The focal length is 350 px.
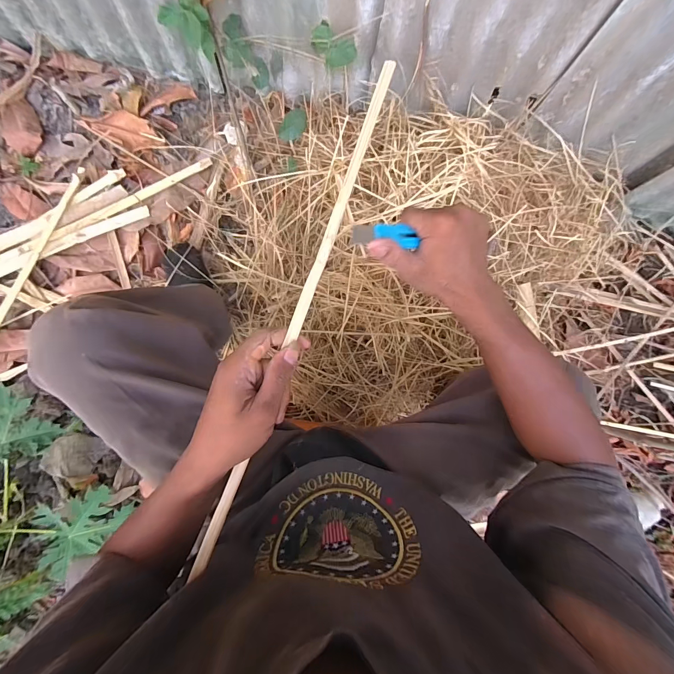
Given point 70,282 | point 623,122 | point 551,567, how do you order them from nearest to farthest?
point 551,567 → point 623,122 → point 70,282

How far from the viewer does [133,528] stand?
1.084ft

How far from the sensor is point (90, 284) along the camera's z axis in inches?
31.57

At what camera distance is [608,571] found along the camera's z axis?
0.259 m

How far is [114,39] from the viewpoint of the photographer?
783 millimetres

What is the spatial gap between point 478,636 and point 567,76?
88.9cm

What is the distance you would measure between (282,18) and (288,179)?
300 millimetres

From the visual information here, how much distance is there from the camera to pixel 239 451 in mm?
276

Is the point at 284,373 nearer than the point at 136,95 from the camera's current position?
Yes

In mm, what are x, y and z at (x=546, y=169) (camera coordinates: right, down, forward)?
(452, -360, 746)

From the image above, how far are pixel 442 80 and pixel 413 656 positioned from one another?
2.957 ft

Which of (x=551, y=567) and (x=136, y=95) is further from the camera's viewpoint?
(x=136, y=95)

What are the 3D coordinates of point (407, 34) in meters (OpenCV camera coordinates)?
(0.133, -0.573, 0.656)

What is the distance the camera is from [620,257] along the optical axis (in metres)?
0.867

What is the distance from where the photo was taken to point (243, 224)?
2.700ft

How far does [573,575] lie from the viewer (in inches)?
10.44

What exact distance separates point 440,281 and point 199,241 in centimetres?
66.6

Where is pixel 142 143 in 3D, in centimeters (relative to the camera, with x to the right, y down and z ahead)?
(-46.1, -46.0, 82.1)

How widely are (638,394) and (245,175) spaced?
1136 mm

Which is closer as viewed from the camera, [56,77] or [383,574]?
[383,574]

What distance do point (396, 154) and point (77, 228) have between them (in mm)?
739

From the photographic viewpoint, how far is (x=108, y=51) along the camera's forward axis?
0.815 meters

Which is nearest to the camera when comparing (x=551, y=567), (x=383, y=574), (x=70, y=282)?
(x=551, y=567)
